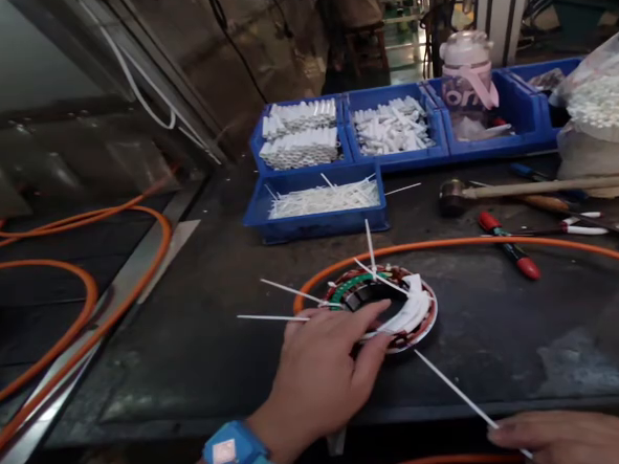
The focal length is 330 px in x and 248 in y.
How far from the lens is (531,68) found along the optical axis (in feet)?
1.770

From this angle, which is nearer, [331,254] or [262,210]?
[331,254]

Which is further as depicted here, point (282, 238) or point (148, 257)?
point (148, 257)

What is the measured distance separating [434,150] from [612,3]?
0.908 meters

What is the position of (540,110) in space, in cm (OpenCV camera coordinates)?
(35.9, -25.6, 43.9)

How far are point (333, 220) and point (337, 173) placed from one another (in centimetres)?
13.1

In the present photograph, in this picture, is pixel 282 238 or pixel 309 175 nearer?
pixel 282 238

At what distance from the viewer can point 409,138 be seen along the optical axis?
1.796 feet

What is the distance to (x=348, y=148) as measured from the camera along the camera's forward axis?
20.93 inches

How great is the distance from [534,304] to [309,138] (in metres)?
0.449

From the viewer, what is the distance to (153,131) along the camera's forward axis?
662 mm

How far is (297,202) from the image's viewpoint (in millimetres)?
520

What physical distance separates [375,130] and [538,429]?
0.559 meters

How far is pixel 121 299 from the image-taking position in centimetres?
53.5

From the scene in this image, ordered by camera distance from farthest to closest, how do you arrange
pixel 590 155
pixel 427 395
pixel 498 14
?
pixel 498 14 > pixel 590 155 > pixel 427 395

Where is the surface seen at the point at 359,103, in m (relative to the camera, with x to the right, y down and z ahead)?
(0.100, -0.348, 0.652)

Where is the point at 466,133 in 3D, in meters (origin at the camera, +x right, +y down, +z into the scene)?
(0.268, -0.230, 0.515)

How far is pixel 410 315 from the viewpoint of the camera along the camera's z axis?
28.7 cm

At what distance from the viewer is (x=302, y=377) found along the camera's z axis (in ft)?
0.813

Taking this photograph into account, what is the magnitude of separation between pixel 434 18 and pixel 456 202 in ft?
4.205

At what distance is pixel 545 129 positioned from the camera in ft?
1.444

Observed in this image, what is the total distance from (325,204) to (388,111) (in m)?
0.302

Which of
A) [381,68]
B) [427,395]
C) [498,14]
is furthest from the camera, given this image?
[381,68]
